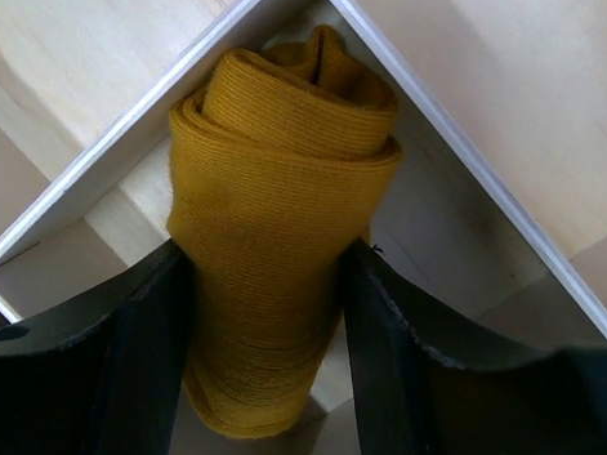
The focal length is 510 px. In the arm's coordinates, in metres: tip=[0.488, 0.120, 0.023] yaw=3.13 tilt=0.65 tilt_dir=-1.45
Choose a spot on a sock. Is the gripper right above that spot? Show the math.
Sock: at (280, 169)
Spot straight below the gripper: (270, 244)
Offset right in the picture ≈ 0.009 m
Offset up in the picture ≈ 0.030 m
Picture right, in the arm's axes = (cos(yaw), sin(yaw)) = (cos(3.13), sin(3.13)) = (-1.000, 0.012)
Picture up, in the arm's axes = (-sin(yaw), cos(yaw)) = (-0.012, -1.000)
Move = offset right × picture right + offset up × picture up = 0.009 × (-1.000, 0.012) + 0.030 × (-0.012, -1.000) = (-0.009, -0.030) m
Target = tip + move = (0.488, 0.120) + (-0.009, -0.030) = (0.479, 0.090) m
Length of the move = √((-0.009)² + (-0.030)²) = 0.031 m
Lined up (within 0.02 m)? 0.031 ≥ 0.02, so no
